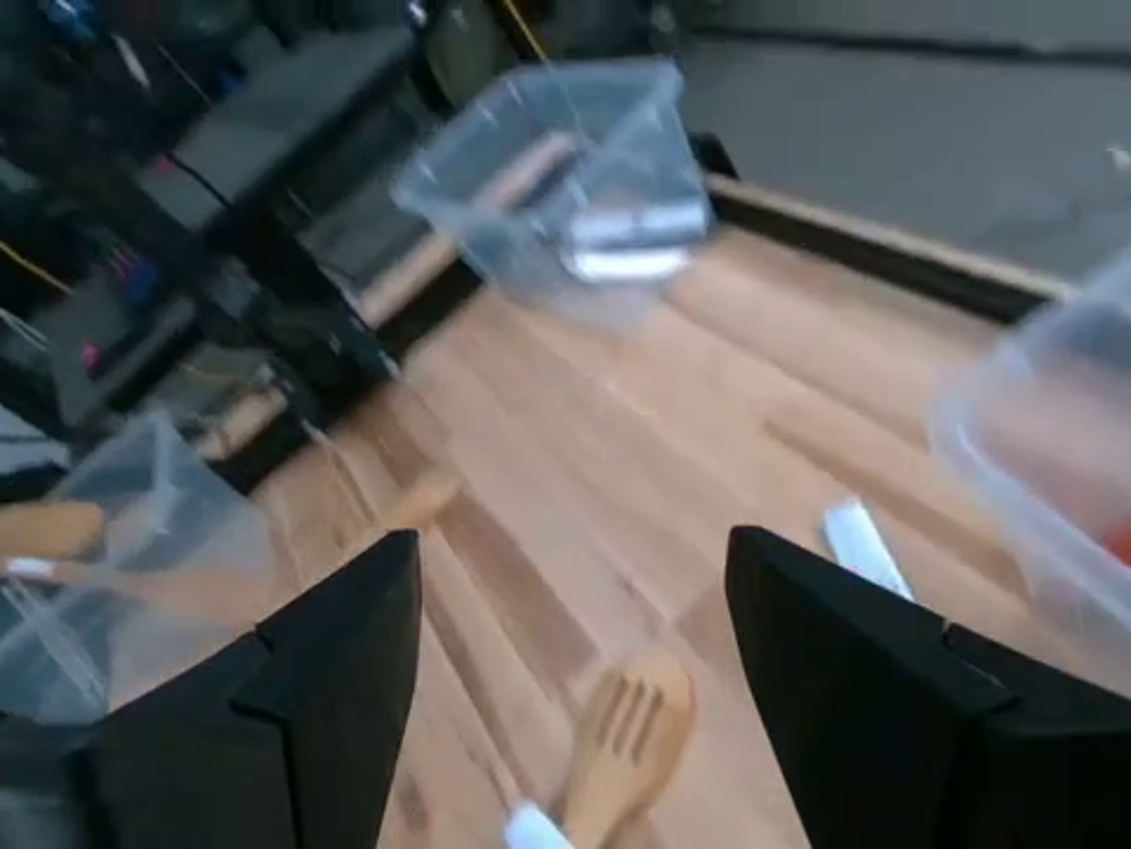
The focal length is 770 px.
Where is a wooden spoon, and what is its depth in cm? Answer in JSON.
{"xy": [637, 718], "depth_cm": 42.8}
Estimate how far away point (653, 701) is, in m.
0.429
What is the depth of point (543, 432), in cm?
63.6
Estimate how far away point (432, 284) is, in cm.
88.3
